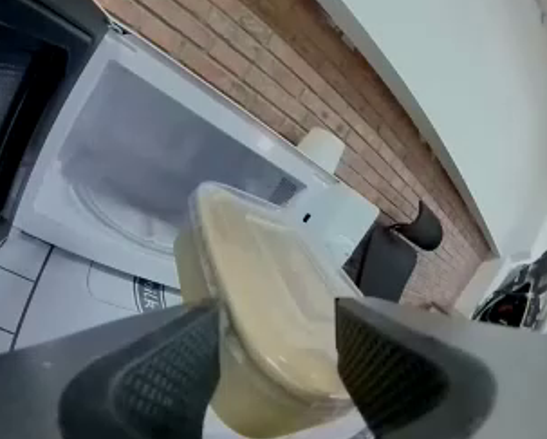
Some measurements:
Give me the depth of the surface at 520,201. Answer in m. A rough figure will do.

1.85 m

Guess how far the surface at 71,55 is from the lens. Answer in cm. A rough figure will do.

15 cm

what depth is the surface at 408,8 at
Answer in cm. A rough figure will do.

63 cm

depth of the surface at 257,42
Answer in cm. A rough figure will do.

65 cm

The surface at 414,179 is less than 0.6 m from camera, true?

no

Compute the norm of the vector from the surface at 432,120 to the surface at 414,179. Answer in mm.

371 mm

